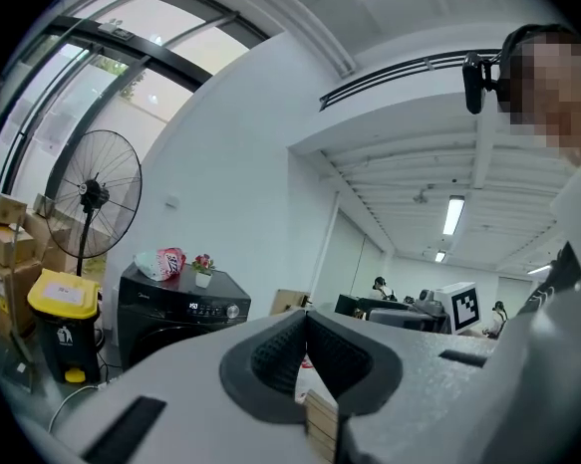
The Euclidean distance from the surface at column 251, row 243 to the surface at column 276, row 113 measures 5.2 feet.
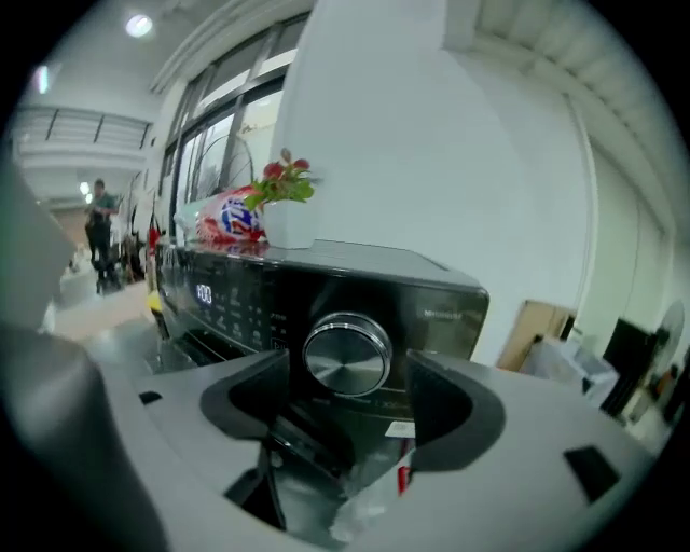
The Euclidean distance from the surface at column 333, row 178 to the surface at column 441, row 177 measures 1.9 feet.
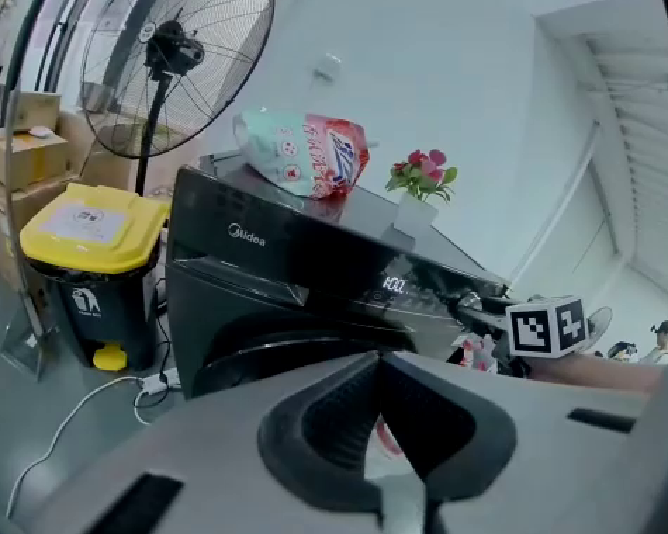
The Euclidean distance from the surface at column 231, row 219 to the surface at column 409, row 246 measures 0.8 feet.
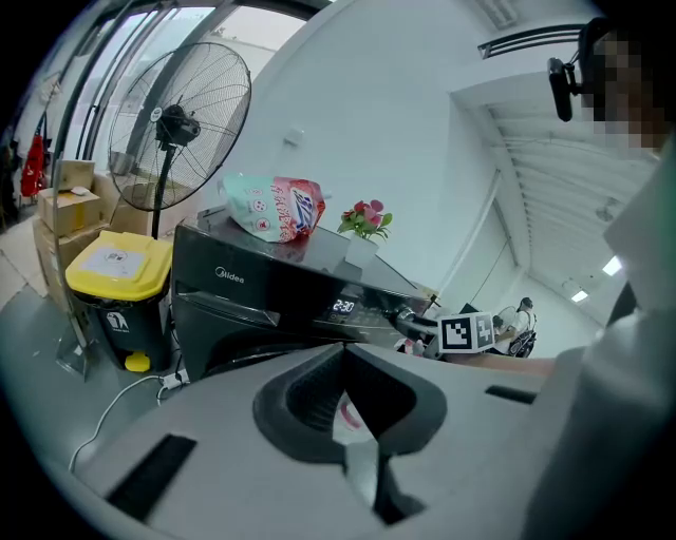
The Euclidean distance from the surface at column 318, row 189 to the surface at column 249, row 272 measures 0.9 feet.
